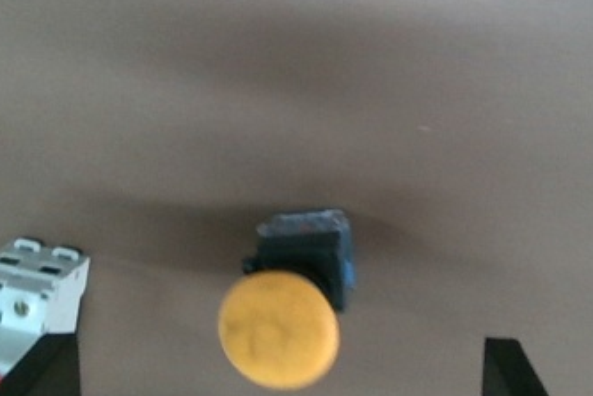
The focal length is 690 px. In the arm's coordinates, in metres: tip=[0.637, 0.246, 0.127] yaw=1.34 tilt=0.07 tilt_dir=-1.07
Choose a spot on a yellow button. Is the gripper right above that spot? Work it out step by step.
Yellow button: pixel (279, 329)
Going straight down, the gripper lands at: (319, 197)
Error right in the image ≈ -0.009 m
Error up in the image ≈ -0.020 m
Image right, in the arm's axes = (cos(yaw), sin(yaw)) = (cos(1.34), sin(1.34)) = (0.229, 0.973)
Image up, in the arm's axes = (-sin(yaw), cos(yaw)) = (-0.973, 0.229)
Move = error right × image right + error up × image up = -0.009 × (0.229, 0.973) + (-0.020) × (-0.973, 0.229) = (0.017, -0.013) m
New position = tip + move = (0.637, 0.246) + (0.017, -0.013) = (0.654, 0.233) m
Distance to move = √(0.017² + (-0.013)²) = 0.021 m
Lined up (within 0.02 m)? 0.021 ≥ 0.02, so no
